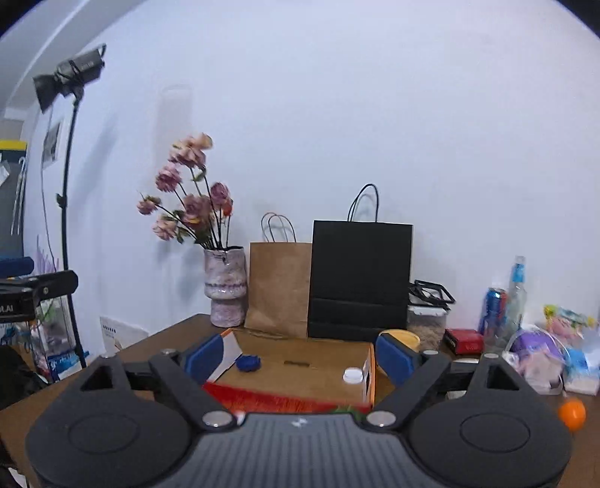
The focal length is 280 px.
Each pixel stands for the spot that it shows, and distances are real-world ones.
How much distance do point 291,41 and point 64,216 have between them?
1.02 meters

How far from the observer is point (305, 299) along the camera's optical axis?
30.16 inches

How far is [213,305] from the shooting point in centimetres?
83.4

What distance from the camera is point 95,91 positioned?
105.8 centimetres

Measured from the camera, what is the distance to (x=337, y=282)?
27.64 inches

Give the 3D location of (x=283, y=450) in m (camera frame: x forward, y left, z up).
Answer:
(0.046, 0.003, -0.035)

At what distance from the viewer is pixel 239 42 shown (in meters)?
0.78

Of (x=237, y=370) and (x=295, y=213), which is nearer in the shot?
(x=237, y=370)

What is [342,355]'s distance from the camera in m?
0.59

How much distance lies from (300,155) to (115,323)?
1.19m

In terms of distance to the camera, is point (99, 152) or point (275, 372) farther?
point (99, 152)

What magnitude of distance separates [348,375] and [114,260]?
1.17m

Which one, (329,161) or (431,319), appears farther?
(329,161)

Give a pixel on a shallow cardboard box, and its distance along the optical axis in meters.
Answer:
(300, 370), 0.590 meters

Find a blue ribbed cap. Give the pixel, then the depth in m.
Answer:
[248,362], 0.579 m

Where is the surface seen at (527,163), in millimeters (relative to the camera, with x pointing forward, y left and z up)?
(574, -667, 315)

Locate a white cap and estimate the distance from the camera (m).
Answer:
[353, 375], 0.543 m

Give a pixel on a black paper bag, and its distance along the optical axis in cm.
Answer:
(360, 280), 68.1 cm

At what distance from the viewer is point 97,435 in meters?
0.04

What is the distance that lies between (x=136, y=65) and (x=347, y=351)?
158.0 centimetres

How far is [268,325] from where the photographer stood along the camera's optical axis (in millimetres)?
809

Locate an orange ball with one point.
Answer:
(572, 413)

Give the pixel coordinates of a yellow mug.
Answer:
[399,335]
